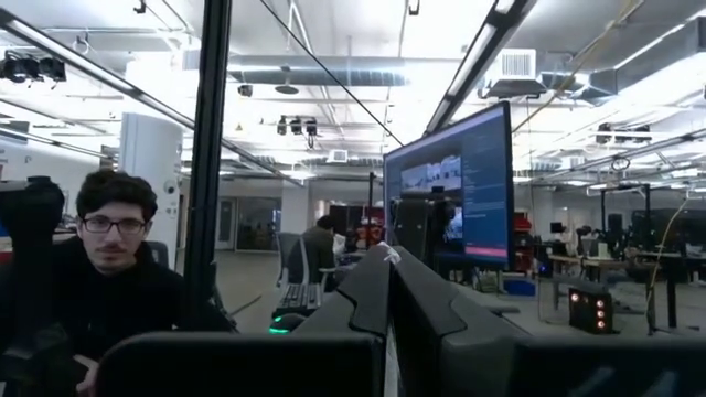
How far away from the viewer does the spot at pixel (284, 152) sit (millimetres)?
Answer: 5260 mm
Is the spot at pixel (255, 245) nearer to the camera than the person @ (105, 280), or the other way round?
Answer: The person @ (105, 280)
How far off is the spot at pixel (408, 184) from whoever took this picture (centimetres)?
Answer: 130.4 cm
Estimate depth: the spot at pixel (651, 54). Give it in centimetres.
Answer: 345.6 cm
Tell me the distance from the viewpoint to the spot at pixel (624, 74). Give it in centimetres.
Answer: 371.7 cm
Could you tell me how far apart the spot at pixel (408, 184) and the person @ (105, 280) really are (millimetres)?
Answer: 945 mm
